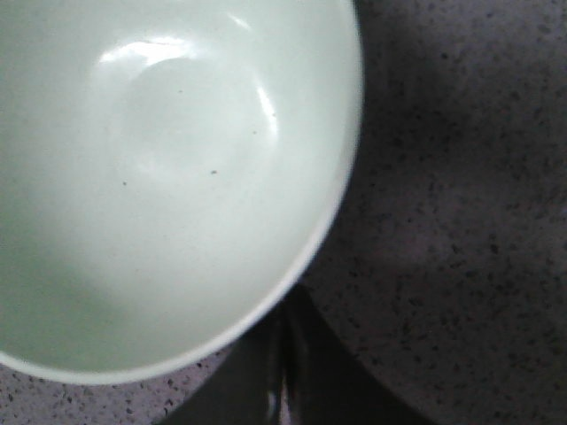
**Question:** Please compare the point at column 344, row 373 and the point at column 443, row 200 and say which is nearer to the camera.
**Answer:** the point at column 344, row 373

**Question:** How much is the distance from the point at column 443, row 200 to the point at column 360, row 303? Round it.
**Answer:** 4 cm

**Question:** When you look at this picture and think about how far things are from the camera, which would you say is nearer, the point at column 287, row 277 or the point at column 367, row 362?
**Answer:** the point at column 287, row 277

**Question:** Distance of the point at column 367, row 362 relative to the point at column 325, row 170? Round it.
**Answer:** 7 cm

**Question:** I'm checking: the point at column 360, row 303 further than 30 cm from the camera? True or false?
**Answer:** false

